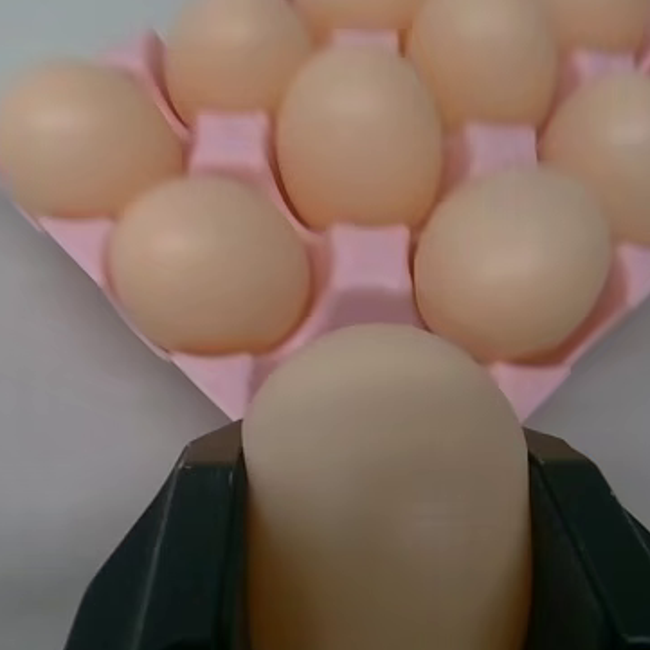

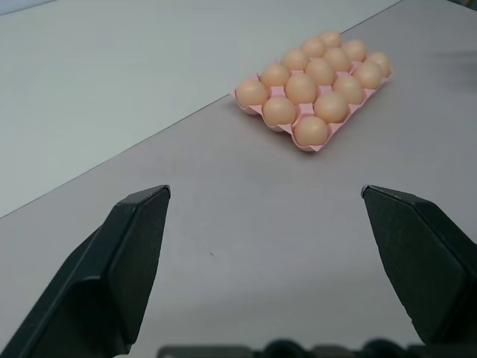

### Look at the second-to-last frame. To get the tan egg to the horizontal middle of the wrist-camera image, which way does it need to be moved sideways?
right

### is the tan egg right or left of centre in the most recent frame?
right

